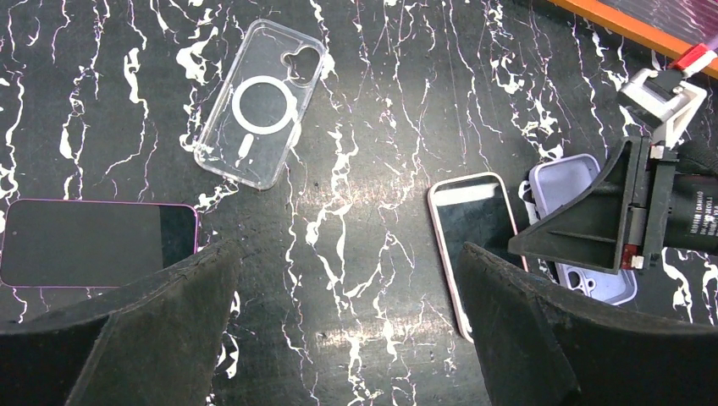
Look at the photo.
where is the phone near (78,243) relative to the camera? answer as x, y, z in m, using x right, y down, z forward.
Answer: (-0.228, 0.030, 0.302)
